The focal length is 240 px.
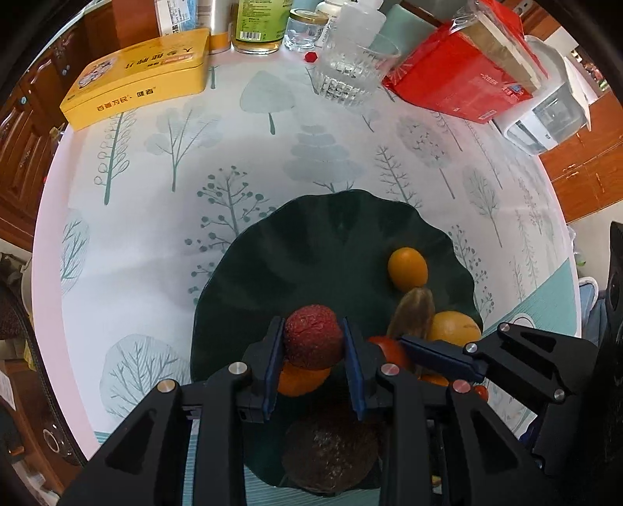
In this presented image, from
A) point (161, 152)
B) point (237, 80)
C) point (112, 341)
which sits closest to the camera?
point (112, 341)

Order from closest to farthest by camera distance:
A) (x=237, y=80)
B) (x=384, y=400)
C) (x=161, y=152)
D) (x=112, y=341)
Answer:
(x=384, y=400) → (x=112, y=341) → (x=161, y=152) → (x=237, y=80)

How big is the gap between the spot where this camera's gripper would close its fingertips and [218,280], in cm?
6.1

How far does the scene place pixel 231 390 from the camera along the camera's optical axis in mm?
67

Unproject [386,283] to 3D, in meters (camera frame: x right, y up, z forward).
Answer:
(0.061, -0.016, 0.185)

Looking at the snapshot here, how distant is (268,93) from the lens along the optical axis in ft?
0.692

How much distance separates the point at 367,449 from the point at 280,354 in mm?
87

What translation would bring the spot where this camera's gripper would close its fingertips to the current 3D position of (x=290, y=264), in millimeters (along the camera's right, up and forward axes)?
(-13, 34, 34)

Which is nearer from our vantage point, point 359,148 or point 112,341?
point 112,341

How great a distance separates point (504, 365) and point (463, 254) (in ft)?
0.567

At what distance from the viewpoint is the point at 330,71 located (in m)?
0.199

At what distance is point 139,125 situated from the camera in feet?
0.550

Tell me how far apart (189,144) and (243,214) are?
9.1cm

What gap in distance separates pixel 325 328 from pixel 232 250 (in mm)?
77

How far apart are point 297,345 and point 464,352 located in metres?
0.090

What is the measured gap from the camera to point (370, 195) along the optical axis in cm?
17.5

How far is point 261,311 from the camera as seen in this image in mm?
153

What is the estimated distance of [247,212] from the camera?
17.7cm

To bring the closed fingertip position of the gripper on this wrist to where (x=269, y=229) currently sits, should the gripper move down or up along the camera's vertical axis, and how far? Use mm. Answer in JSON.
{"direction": "up", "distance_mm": 58}

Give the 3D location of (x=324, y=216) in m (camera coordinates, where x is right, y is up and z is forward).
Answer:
(0.010, 0.033, 0.168)

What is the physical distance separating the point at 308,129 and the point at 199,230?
0.465 ft

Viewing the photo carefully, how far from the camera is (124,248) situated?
14.6cm

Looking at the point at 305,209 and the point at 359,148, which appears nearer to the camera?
the point at 305,209

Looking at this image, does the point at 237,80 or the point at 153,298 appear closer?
the point at 153,298

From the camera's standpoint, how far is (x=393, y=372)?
7.5cm

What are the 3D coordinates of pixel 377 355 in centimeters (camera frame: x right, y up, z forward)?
(2.6, -3.6, 8.5)

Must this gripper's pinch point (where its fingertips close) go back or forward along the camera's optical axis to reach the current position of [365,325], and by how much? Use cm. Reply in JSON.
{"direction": "forward", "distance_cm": 4.3}
